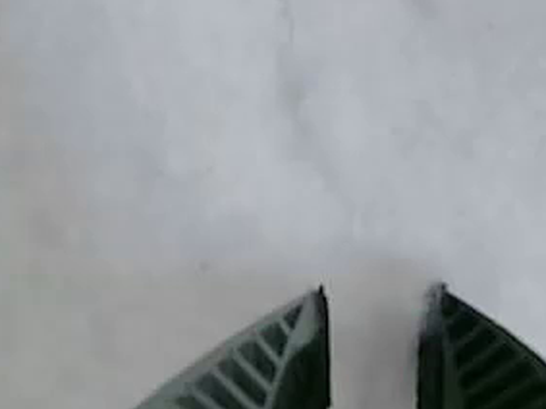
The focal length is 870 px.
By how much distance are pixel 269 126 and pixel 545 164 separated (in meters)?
0.050

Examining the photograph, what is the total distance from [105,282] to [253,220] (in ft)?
0.108

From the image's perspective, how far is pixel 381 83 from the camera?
0.497ft

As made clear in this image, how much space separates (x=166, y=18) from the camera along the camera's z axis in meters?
0.166

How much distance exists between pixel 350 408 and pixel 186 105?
6.3 cm

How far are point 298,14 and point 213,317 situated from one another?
58 mm

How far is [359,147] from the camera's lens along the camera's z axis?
6.05 inches

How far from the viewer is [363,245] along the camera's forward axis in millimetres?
155

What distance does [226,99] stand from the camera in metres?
0.162

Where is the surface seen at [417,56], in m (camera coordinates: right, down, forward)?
(0.025, -0.026, 0.149)

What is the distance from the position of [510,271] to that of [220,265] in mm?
53

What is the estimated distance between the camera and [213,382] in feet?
0.374

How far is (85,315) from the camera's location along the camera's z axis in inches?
6.91

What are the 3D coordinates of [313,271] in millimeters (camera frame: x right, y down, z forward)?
(7, 12, 158)

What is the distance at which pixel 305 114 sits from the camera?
0.515 ft

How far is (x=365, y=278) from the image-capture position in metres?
0.155

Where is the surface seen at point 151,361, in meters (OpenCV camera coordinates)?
(-0.023, 0.030, 0.171)

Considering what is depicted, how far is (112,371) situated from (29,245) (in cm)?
3.0
